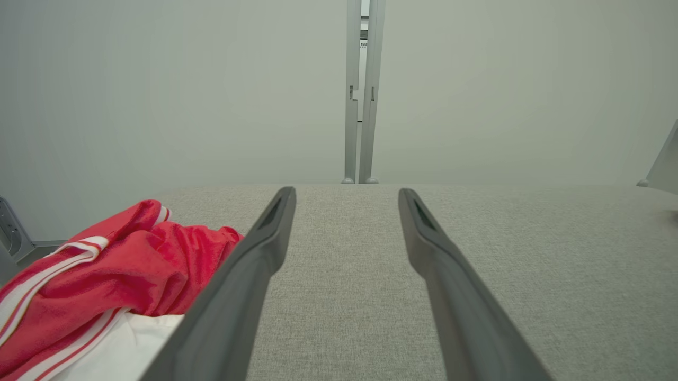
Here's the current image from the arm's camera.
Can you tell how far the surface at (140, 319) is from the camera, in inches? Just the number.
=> 7.4
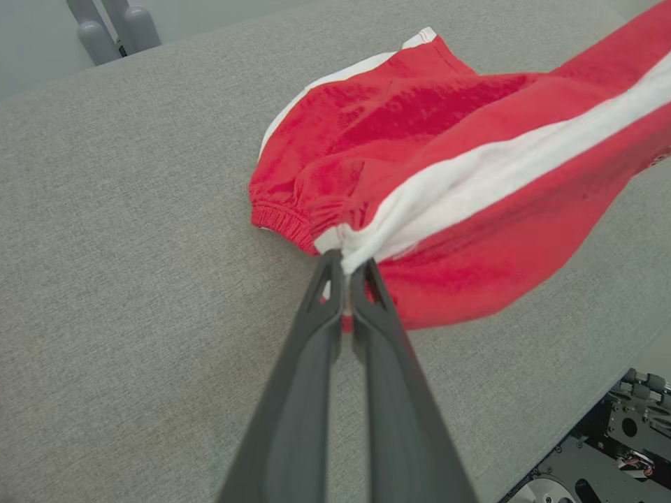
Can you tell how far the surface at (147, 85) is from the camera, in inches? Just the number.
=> 12.2
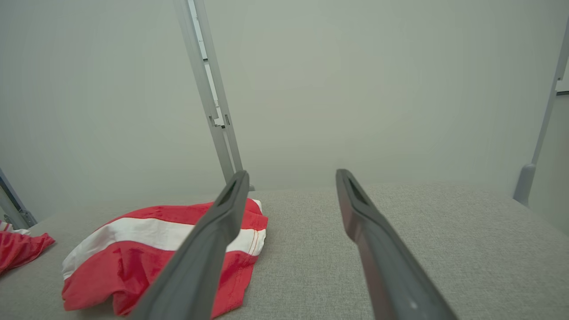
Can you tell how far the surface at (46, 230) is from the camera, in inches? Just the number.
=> 18.4
